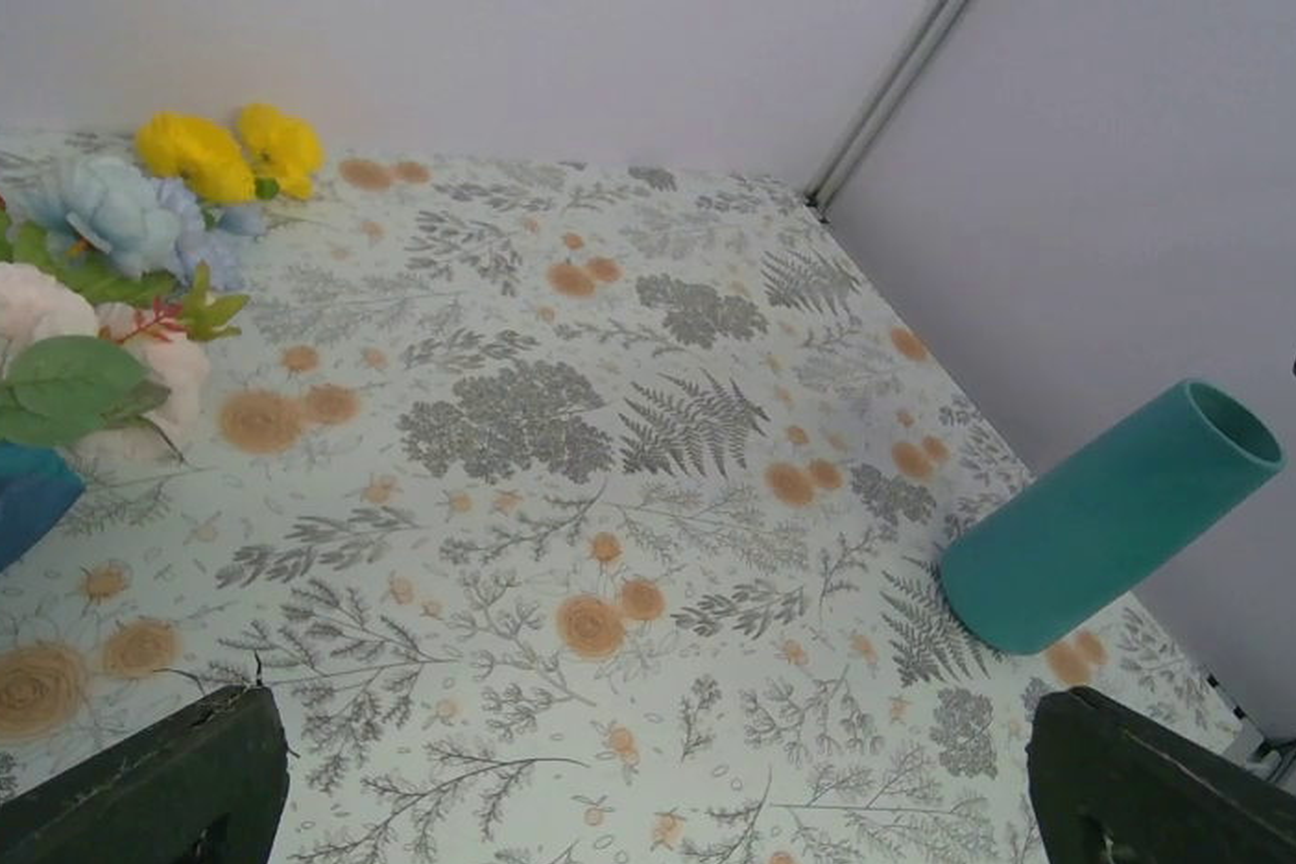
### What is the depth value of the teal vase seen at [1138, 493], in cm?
roughly 47.5cm

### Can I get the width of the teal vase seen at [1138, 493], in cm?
roughly 8.4cm

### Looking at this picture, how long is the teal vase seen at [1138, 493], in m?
roughly 0.222m

